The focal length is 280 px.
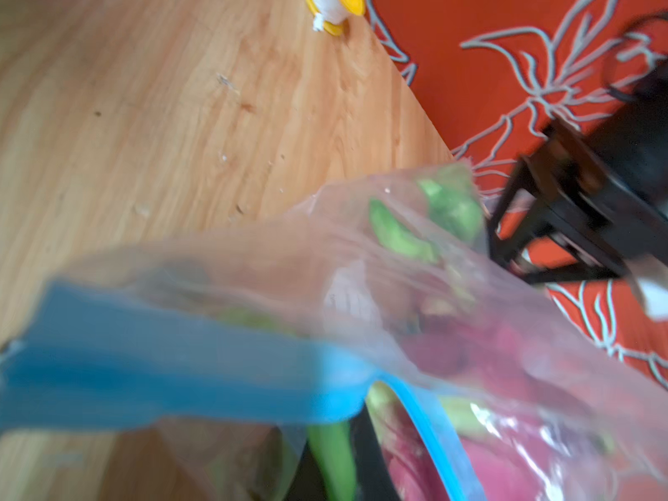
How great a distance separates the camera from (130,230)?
0.353 feet

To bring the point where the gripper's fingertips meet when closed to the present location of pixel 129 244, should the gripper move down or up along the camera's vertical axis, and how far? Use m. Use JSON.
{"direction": "up", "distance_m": 0.051}

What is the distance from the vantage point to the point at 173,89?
0.130 m

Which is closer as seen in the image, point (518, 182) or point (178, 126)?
point (178, 126)

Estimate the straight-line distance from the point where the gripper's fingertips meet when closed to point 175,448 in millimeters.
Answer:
64

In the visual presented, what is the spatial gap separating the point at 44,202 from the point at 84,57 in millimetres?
56

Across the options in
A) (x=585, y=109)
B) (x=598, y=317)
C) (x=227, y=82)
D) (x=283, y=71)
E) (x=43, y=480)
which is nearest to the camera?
(x=43, y=480)

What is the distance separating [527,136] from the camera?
0.499 m

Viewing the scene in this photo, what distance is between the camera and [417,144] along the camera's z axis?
361mm

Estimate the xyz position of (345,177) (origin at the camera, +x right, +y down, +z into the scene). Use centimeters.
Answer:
(0.9, -5.5, 22.3)

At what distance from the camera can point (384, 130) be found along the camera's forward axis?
293 mm

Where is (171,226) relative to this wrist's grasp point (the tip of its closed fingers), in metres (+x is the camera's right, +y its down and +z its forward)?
(-0.071, -0.058, 0.023)

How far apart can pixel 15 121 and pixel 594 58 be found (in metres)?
0.579

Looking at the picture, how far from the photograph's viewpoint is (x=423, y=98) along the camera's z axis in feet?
1.479

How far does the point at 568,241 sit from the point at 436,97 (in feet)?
1.208

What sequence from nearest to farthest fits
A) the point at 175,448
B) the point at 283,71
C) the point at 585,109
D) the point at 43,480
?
the point at 43,480 → the point at 175,448 → the point at 283,71 → the point at 585,109

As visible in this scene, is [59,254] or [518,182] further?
[518,182]

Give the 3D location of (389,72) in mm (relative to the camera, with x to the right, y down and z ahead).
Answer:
(68, -201, 335)

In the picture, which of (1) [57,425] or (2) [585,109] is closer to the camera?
(1) [57,425]

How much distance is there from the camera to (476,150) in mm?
542

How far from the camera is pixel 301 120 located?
195 mm

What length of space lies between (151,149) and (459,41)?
1.375 feet

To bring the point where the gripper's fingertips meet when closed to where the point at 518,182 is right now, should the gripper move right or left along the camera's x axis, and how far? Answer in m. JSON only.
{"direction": "right", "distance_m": 0.137}

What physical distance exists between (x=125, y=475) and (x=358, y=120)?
258 millimetres

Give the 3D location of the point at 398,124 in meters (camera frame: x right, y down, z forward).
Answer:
(0.076, -0.138, 0.325)

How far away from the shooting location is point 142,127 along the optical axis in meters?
0.117

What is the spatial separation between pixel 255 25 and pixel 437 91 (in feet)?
1.164
